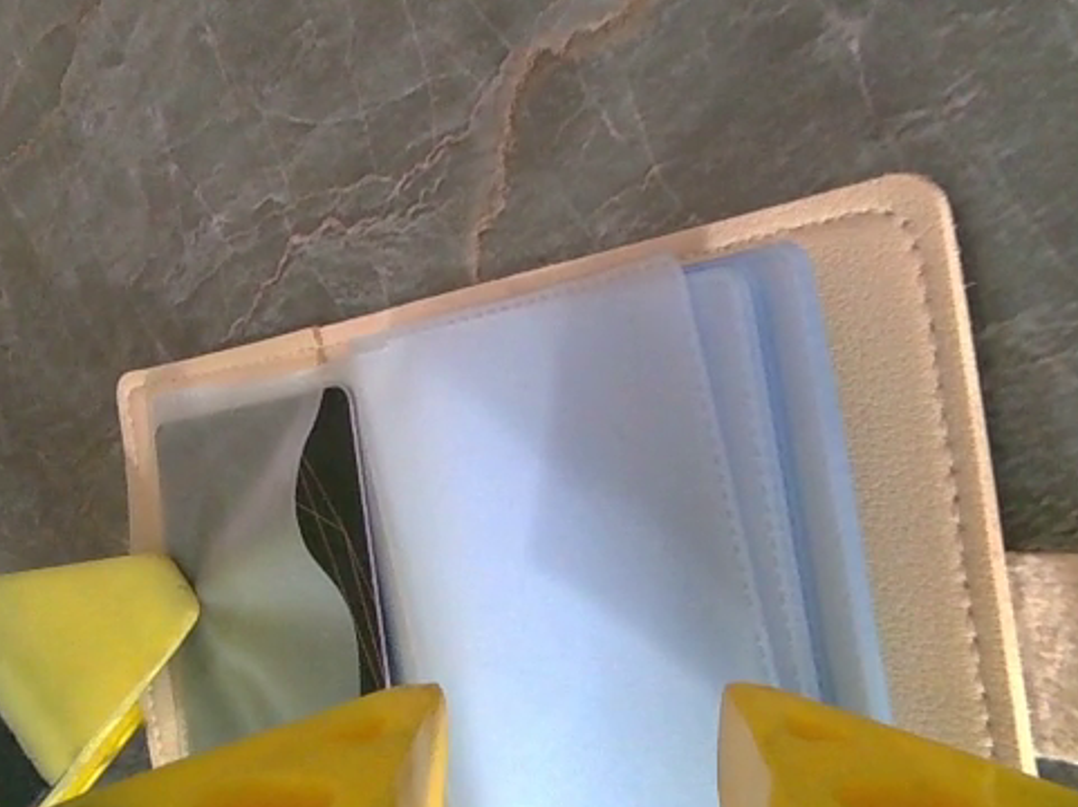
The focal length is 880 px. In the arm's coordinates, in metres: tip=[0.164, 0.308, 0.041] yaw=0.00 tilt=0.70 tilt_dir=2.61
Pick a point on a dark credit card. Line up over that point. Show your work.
Dark credit card: at (337, 530)
Spot straight below the gripper: (678, 664)
Offset right in the picture: about -0.065 m
Offset up in the picture: about 0.007 m
Picture right, in the arm's axes = (cos(yaw), sin(yaw)) = (cos(0.00), sin(0.00)) = (1.000, 0.000)
Picture up, in the arm's axes = (-sin(yaw), cos(yaw)) = (0.000, 1.000)
Move = offset right * picture right + offset up * picture up = -0.065 * (1.000, 0.000) + 0.007 * (0.000, 1.000) = (-0.065, 0.007) m
Goal = tip + move = (0.164, 0.308) + (-0.065, 0.007) = (0.099, 0.315) m
Length of the move = sqrt((-0.065)^2 + 0.007^2) = 0.065 m
Lined up before the move (within 0.02 m)? 0.065 >= 0.02, so no
